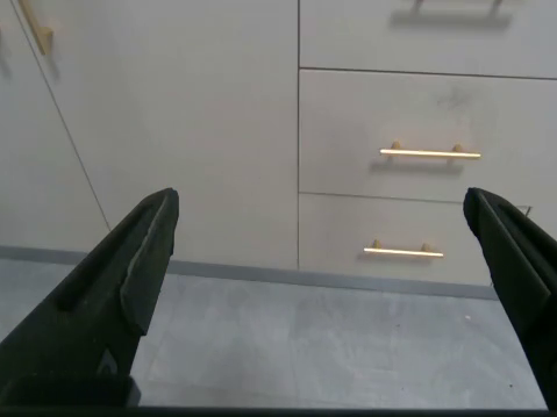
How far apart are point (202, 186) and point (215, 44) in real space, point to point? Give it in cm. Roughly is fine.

My estimate is 28 cm.

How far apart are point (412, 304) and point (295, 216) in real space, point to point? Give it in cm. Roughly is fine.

My estimate is 35 cm.

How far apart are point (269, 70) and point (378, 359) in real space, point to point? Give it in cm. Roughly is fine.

My estimate is 59 cm.

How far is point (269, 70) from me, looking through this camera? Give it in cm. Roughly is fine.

It's about 56 cm away.

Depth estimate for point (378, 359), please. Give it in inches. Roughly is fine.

I'd say 30 in.

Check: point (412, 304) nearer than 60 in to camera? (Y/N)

Y

